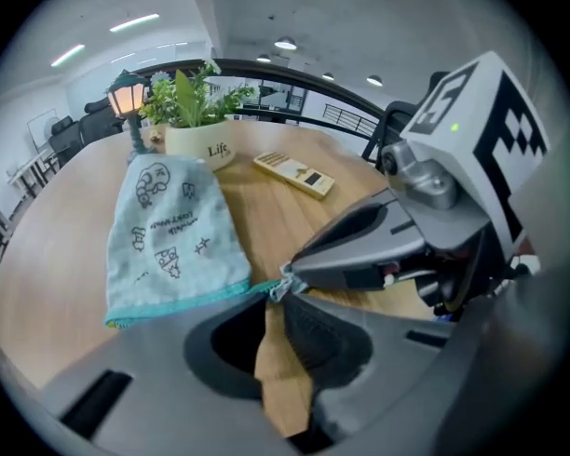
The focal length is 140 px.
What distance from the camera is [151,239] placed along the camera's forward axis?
100mm

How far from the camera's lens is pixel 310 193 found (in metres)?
0.222

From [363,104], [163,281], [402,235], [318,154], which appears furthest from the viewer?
[363,104]

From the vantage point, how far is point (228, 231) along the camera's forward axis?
0.429 ft

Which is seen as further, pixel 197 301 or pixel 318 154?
pixel 318 154

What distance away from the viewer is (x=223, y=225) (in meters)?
0.131

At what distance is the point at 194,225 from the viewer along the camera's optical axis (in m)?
0.123

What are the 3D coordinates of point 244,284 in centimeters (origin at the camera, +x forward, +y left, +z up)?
(11.0, 3.4, -4.7)

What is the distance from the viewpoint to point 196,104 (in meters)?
0.144

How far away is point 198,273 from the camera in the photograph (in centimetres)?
10.2

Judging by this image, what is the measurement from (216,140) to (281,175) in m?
0.121

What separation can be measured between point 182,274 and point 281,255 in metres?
0.096

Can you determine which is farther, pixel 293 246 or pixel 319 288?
pixel 293 246

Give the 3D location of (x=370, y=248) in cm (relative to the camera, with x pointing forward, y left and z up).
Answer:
(7.6, -5.0, -1.3)

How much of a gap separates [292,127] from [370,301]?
66.3 centimetres

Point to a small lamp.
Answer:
(128, 100)

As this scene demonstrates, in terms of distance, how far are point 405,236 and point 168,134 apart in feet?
0.974

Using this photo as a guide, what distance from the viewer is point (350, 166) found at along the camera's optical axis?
0.364 meters
